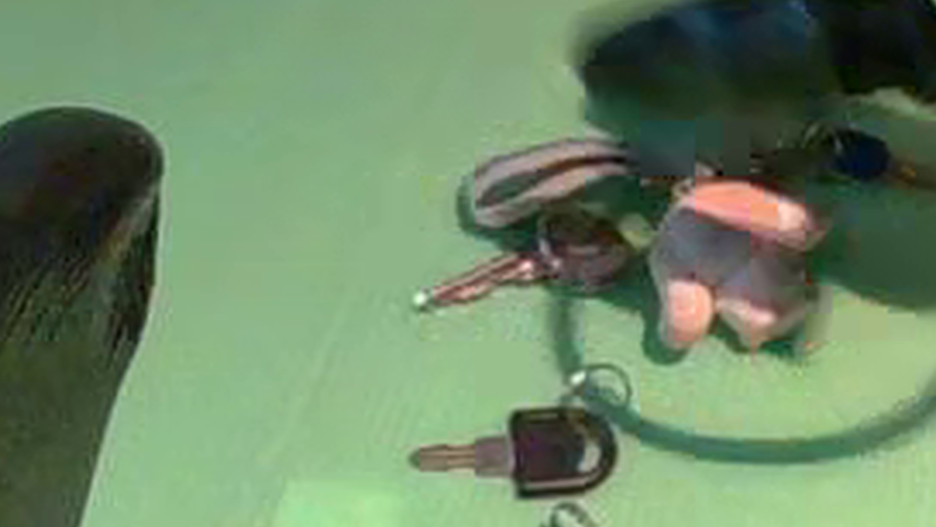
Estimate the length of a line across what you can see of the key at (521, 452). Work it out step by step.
Actual span ≈ 4.0 cm
Edge pixels: (414, 452), (614, 452)
Apparent span = 614 − 414 = 200 px
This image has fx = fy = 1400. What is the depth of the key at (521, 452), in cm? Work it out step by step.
Distance = focal length × actual span ÷ apparent span = 1400 × 4.0 ÷ 200 = 28.0 cm
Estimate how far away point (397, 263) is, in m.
0.315
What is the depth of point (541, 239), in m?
0.319
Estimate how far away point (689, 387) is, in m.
0.294
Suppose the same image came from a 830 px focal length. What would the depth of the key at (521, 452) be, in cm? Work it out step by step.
Distance = focal length × actual span ÷ apparent span = 830 × 4.0 ÷ 200 = 16.6 cm
